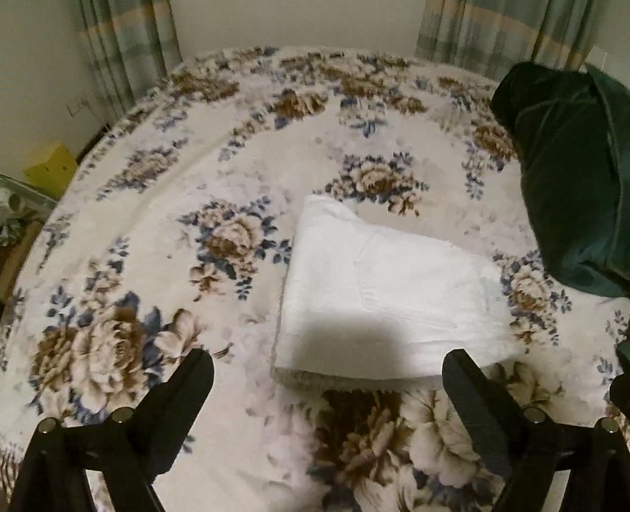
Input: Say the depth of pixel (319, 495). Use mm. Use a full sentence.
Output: Pixel (319, 495) has a depth from the camera of 306 millimetres.
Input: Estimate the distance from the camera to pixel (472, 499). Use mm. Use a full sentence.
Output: From the viewpoint of this photo, pixel (472, 499) is 285 millimetres away.
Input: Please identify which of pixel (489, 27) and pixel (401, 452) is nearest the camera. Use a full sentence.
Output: Between pixel (489, 27) and pixel (401, 452), the one more in the foreground is pixel (401, 452).
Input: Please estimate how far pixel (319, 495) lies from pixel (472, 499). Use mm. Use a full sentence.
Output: Pixel (472, 499) lies at a distance from pixel (319, 495) of about 225 millimetres.
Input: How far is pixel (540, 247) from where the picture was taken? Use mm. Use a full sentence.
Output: The scene depth at pixel (540, 247) is 521 millimetres.
